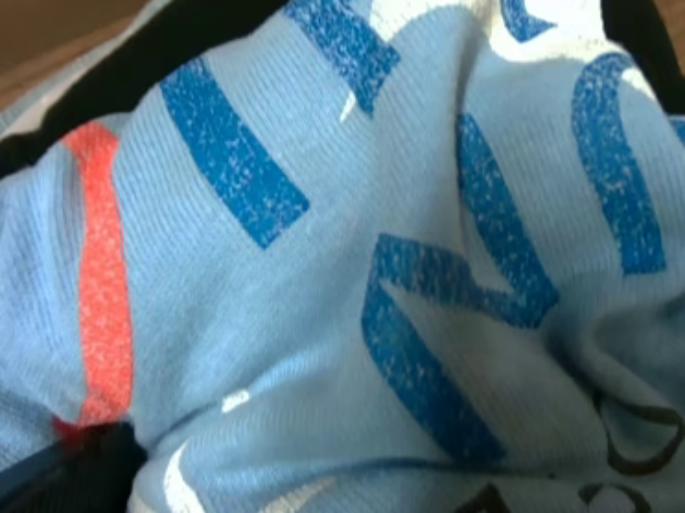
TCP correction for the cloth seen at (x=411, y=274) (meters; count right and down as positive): +0.00, -0.03
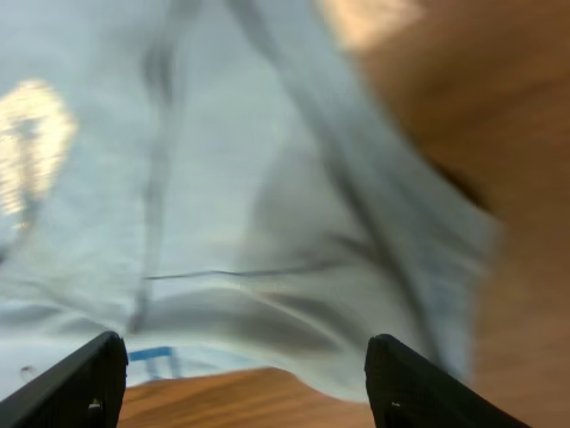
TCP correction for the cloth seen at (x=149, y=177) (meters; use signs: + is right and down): -0.05, -0.01
